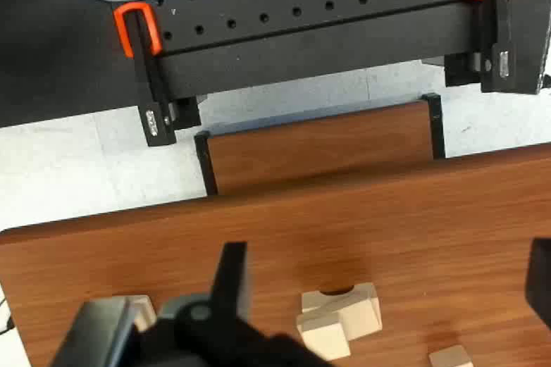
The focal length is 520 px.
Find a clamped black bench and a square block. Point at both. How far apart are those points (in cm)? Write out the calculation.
Clamped black bench: pixel (304, 39), depth ≈ 41.1 cm
Square block: pixel (452, 359), depth ≈ 44.9 cm
Offset in the image plane ≈ 29.5 cm
Depth offset = 44.9 − 41.1 = 3.8 cm
Straight-line distance = √(offset in the image plane² + depth offset²) = √(29.5² + 3.8²) = 29.7 cm
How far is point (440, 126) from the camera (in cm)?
111.6
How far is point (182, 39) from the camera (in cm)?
40.7
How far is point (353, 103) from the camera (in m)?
1.15
